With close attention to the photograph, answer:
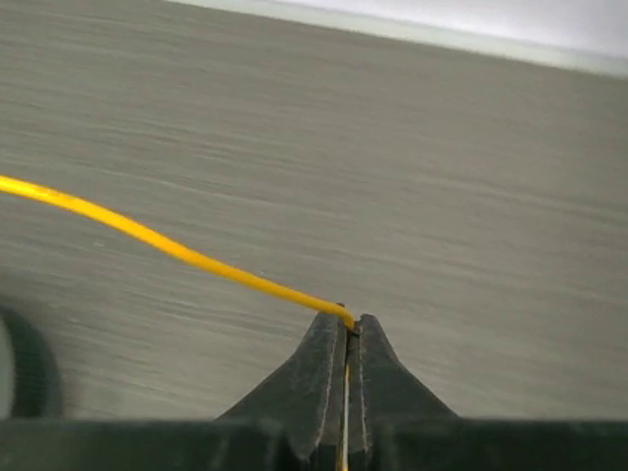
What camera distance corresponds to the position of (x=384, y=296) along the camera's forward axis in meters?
0.45

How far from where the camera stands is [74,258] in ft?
1.57

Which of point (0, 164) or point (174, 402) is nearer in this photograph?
point (174, 402)

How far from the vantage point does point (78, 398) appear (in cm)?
42.9

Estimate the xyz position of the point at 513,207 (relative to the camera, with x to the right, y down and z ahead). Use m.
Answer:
(0.163, -0.023, 0.469)

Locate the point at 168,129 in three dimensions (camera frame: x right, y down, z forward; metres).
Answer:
(-0.127, -0.093, 0.531)

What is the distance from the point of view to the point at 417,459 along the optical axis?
1.30 inches

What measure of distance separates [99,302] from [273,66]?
26.1cm

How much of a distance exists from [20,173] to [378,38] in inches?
13.49

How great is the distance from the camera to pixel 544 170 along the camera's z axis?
1.584 ft

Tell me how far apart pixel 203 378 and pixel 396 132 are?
0.26 metres

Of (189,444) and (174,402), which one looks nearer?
(189,444)

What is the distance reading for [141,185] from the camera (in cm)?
50.7

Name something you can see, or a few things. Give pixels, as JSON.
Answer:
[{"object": "wire", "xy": [102, 212]}]

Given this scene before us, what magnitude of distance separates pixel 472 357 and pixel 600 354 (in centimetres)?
9.4

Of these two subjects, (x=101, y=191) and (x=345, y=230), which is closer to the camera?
(x=345, y=230)

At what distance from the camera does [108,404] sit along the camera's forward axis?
425 mm

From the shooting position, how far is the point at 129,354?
0.44m
